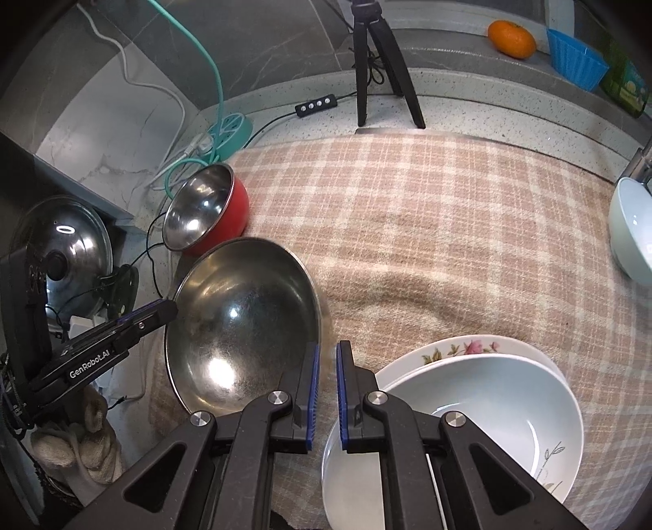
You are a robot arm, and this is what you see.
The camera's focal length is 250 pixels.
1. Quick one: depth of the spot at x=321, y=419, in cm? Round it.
~18cm
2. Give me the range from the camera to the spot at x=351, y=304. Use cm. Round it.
~21cm
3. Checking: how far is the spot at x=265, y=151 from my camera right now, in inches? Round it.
~12in
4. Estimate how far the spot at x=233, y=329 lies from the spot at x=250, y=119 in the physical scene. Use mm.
~434mm
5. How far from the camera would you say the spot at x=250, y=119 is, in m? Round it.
~0.41m
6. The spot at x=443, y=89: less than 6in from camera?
no
